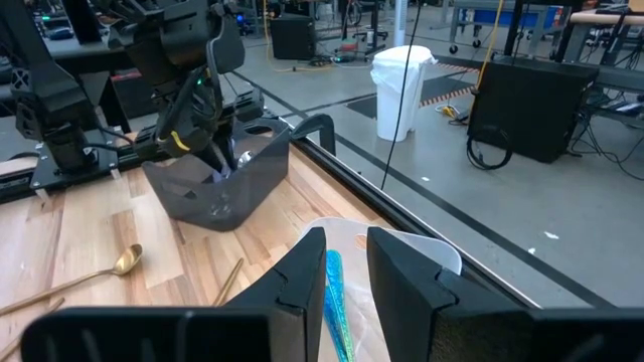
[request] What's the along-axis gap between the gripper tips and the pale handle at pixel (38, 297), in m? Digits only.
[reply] 0.191
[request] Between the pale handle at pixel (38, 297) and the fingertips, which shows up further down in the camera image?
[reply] the pale handle at pixel (38, 297)
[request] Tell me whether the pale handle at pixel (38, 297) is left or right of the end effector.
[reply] left
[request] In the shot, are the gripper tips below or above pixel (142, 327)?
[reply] above
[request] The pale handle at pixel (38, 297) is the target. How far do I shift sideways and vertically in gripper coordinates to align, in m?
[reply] 0.321 to the left, 0.187 down
